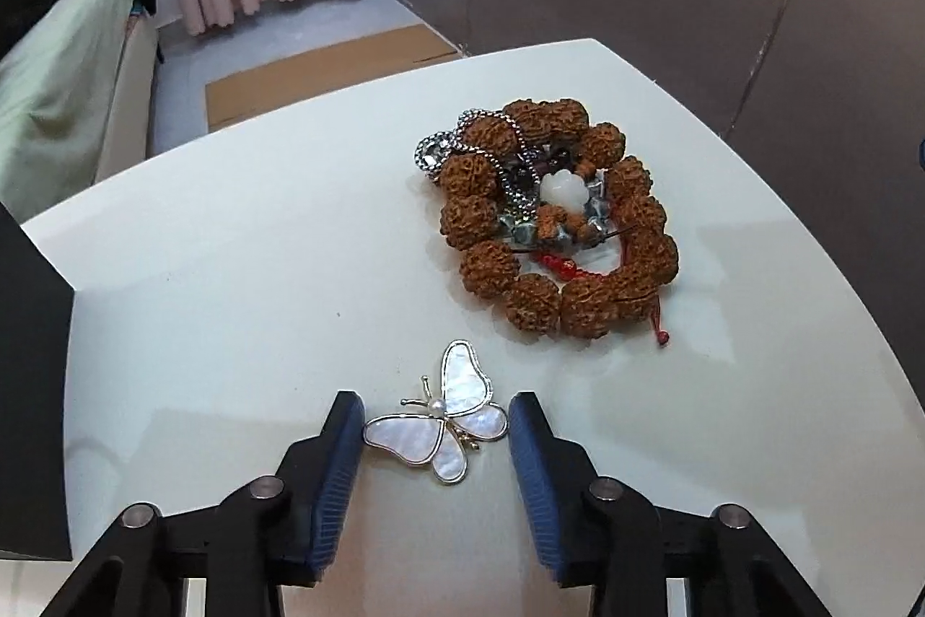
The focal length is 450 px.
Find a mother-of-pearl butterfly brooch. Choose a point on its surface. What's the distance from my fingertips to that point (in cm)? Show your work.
Where the fingertips would meet: pixel (432, 404), depth ~ 13.1 cm
Mother-of-pearl butterfly brooch: pixel (436, 436), depth ~ 12.1 cm
Ahead = object depth - fingertip depth = 12.1 - 13.1 = -1.0 cm
Right of the fingertips ~ 0.1 cm
Down from the fingertips ~ 0.7 cm
Straight-line distance = sqrt(ahead**2 + right**2 + down**2) = sqrt((-1.0)**2 + 0.1**2 + 0.7**2) = 1.2 cm
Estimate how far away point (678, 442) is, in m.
0.119
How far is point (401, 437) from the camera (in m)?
0.120
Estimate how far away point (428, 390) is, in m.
0.131
